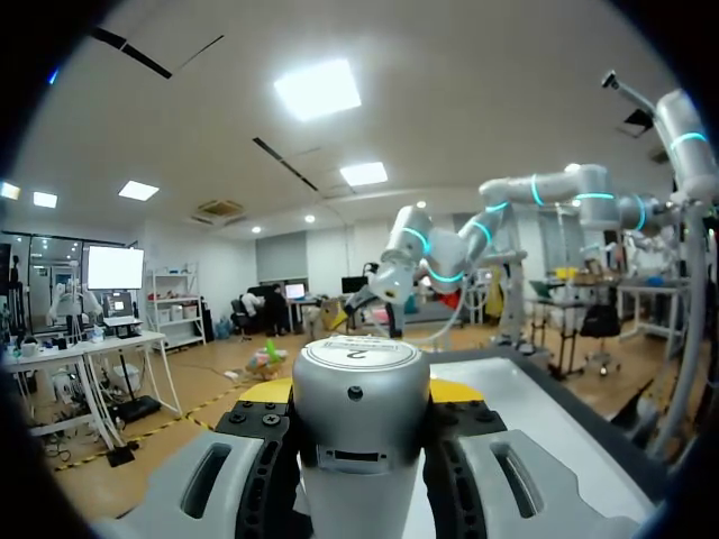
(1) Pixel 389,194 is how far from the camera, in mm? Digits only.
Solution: 3957
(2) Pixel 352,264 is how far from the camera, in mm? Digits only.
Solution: 5141
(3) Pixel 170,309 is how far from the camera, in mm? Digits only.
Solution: 3296
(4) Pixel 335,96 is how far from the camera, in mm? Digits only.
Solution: 1545
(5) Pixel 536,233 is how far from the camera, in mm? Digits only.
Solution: 4344
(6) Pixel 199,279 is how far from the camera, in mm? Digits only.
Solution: 4215
